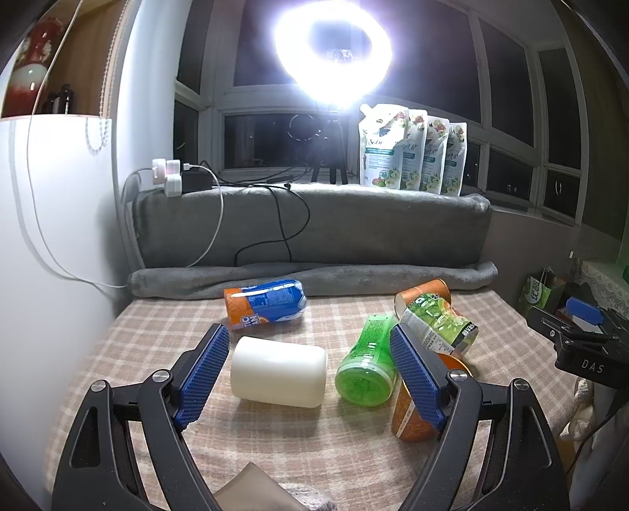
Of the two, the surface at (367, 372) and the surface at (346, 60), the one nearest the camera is the surface at (367, 372).
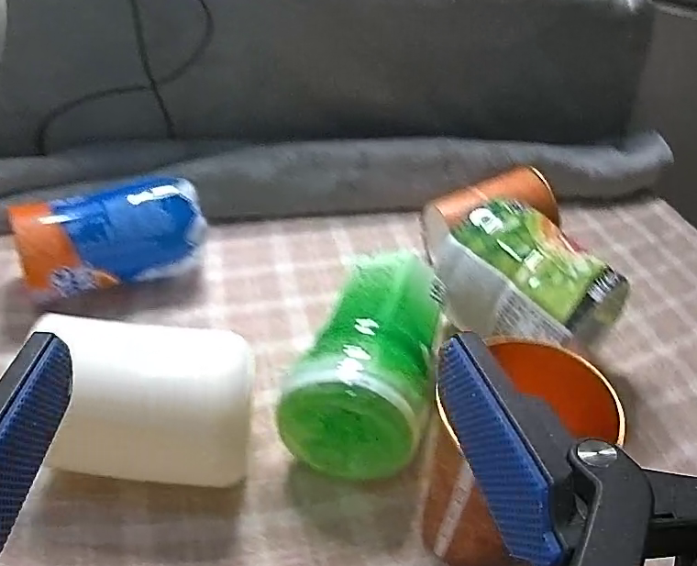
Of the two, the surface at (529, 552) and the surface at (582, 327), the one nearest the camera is the surface at (529, 552).
